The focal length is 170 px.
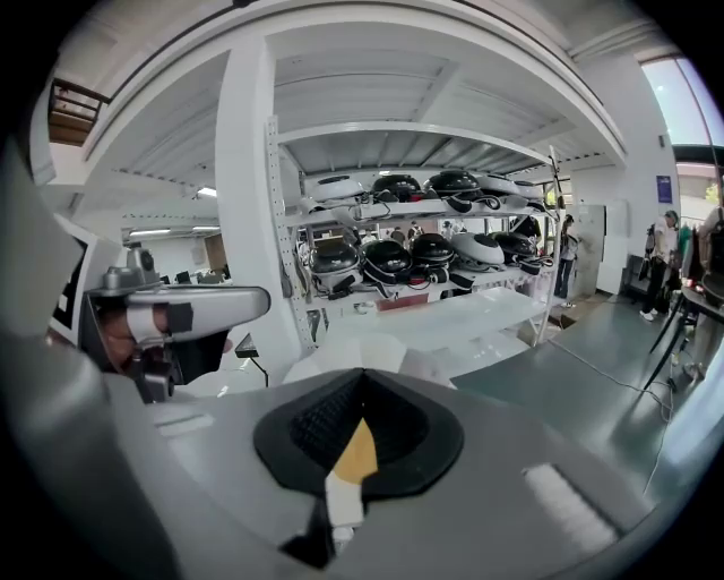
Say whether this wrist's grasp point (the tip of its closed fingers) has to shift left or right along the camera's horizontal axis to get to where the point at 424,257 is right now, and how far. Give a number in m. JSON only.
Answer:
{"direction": "right", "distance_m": 0.365}

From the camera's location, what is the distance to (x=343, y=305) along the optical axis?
2.804ft

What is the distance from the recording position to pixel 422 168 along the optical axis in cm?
119.0

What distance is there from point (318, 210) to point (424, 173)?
102.9 centimetres

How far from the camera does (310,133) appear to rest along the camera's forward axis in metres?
0.611

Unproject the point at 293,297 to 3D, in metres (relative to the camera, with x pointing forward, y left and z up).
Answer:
(0.822, 0.361, -0.051)

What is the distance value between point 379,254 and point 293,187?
0.842 m

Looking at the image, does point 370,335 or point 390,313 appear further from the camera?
point 390,313

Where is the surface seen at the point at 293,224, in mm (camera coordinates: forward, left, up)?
(727, 329, 287)

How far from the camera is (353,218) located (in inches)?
27.26

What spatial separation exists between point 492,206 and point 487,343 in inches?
50.98

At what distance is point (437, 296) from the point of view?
2.118 m

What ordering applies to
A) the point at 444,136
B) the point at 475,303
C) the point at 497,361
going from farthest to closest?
the point at 475,303 > the point at 497,361 > the point at 444,136

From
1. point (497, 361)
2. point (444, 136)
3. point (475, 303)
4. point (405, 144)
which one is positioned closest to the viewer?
point (444, 136)

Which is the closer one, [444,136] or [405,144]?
[444,136]

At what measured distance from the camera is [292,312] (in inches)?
33.49

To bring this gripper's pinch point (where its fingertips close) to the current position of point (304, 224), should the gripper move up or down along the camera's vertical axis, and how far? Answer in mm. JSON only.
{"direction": "up", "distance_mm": 342}

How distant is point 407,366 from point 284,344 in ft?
2.043

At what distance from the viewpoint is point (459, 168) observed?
120.8 centimetres

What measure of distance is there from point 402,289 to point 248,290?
0.784 m

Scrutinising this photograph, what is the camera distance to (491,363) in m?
1.151

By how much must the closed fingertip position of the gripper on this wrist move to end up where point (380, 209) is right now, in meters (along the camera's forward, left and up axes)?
(0.625, -0.077, 0.406)

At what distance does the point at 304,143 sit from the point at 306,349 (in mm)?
1119

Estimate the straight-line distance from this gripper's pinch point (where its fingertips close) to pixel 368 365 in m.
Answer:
0.762

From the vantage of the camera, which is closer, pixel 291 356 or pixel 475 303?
pixel 291 356

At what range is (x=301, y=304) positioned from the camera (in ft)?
2.755

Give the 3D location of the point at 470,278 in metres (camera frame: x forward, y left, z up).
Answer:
(0.818, -0.552, 0.048)
